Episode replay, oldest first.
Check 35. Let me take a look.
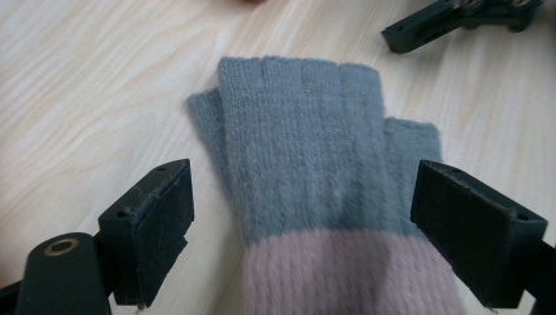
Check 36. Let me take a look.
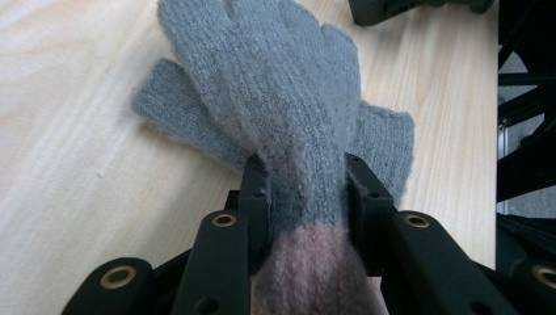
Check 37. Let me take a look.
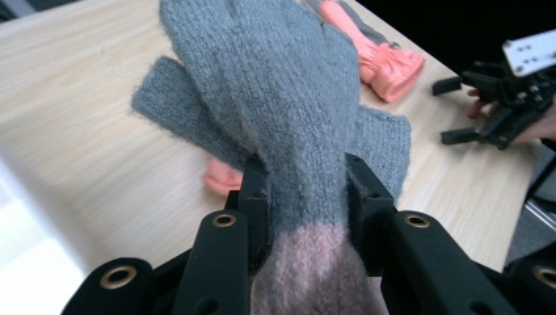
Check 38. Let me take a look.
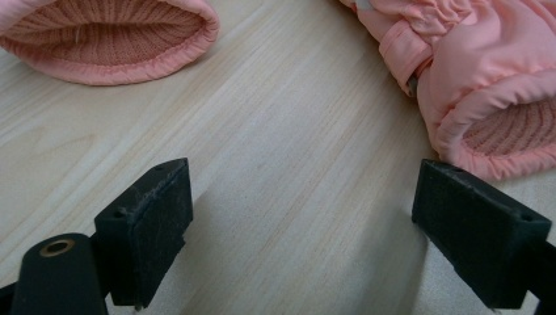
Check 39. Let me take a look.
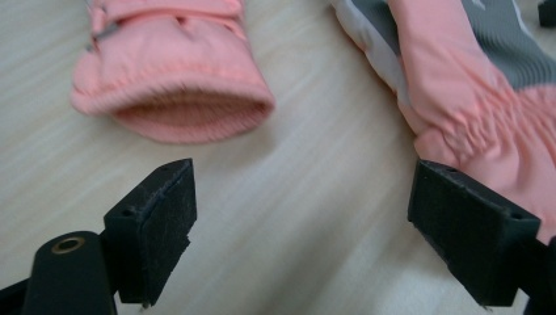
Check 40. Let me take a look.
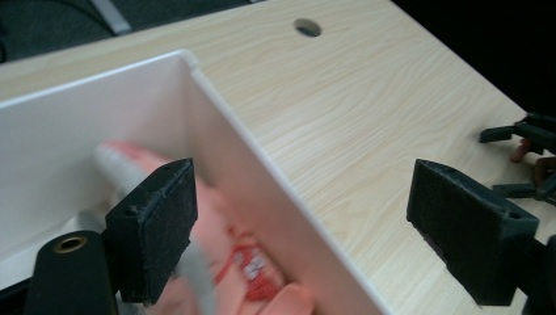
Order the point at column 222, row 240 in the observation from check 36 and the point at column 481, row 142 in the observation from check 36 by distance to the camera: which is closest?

The point at column 222, row 240 in the observation from check 36

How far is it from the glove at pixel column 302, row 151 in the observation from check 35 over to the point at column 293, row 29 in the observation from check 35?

About 101 mm

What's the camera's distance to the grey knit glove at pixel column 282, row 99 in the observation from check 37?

About 90 mm

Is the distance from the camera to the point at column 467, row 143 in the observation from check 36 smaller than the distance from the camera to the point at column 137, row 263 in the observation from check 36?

No

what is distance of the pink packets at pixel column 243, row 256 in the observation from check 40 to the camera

About 247 mm

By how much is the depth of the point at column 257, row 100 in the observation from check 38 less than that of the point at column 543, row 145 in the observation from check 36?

170 mm

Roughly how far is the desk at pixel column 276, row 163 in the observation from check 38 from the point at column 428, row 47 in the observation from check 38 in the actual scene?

About 73 mm

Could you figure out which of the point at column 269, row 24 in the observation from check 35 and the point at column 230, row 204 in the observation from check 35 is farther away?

The point at column 269, row 24 in the observation from check 35

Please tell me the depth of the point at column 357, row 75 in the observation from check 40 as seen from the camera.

About 444 mm

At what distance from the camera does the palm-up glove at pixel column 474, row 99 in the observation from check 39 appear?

About 125 mm

